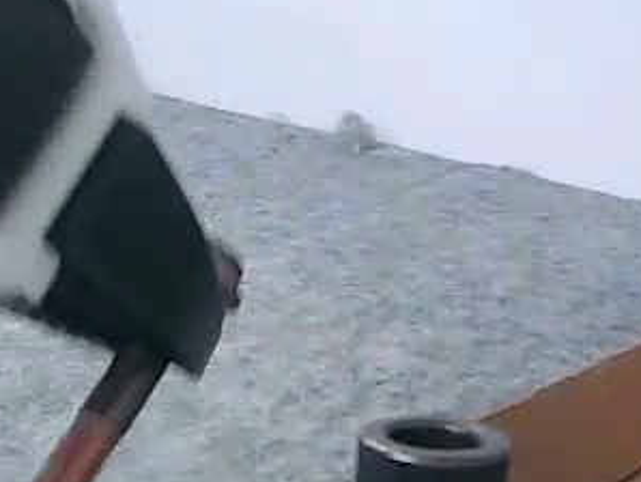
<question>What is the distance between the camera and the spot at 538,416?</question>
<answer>Roughly 8.8 inches.</answer>
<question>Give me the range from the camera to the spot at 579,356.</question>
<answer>12.3 inches or so.</answer>
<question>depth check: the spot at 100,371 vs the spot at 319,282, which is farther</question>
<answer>Farther: the spot at 319,282</answer>
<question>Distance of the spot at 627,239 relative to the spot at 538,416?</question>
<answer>They're about 8.1 inches apart.</answer>
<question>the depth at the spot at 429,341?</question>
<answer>Its depth is about 12.9 inches.</answer>
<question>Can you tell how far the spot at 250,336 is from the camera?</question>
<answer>13.4 inches or so.</answer>
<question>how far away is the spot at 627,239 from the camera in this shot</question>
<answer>About 16.0 inches.</answer>
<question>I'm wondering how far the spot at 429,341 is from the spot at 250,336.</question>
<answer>Somewhere around 2.4 inches.</answer>
